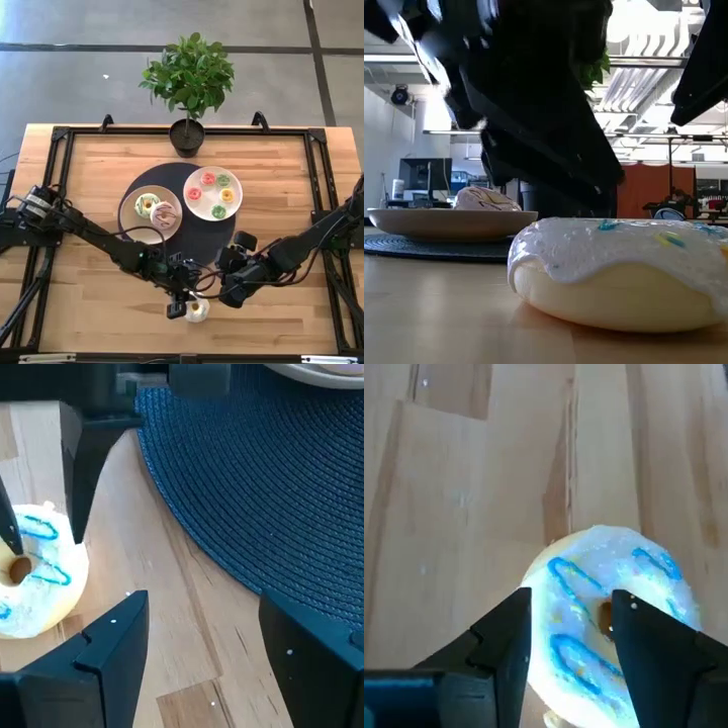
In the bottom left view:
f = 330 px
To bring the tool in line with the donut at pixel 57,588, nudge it left.
